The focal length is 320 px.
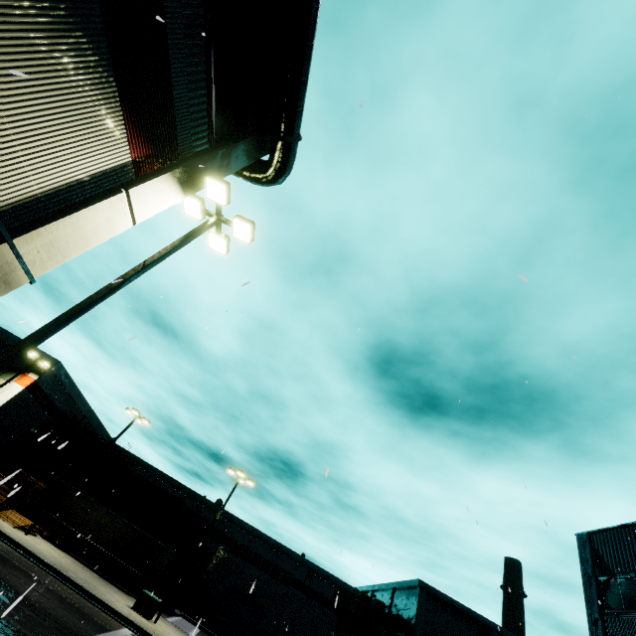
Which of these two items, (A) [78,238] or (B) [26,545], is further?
(B) [26,545]

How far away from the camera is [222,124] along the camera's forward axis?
9.58 meters

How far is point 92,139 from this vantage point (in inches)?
244

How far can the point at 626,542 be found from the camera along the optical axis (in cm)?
1839

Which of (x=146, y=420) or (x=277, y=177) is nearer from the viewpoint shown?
(x=277, y=177)

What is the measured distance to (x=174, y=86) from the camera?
289 inches

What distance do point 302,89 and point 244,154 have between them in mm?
2702

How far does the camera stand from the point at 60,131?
5.63 metres

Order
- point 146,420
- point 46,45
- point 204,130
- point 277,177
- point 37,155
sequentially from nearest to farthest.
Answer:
point 46,45
point 37,155
point 204,130
point 277,177
point 146,420

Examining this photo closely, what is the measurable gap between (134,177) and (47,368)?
3315 centimetres

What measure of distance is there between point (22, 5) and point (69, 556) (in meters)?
34.6

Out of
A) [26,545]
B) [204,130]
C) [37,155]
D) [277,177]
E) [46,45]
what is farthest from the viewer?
[26,545]

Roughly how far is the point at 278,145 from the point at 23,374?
114 ft

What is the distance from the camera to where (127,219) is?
24.7 ft

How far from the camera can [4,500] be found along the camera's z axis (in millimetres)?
23094

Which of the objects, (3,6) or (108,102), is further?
(108,102)

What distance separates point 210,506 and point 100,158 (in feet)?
163

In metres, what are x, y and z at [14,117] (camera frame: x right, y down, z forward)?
(-4.75, -3.13, 4.97)

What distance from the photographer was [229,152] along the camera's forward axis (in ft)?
32.6

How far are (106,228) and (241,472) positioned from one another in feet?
78.3

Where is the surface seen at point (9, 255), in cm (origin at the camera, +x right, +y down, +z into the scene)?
(-542, -109, 558)

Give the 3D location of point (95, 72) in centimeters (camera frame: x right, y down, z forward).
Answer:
(-400, -443, 573)

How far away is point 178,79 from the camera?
734 centimetres
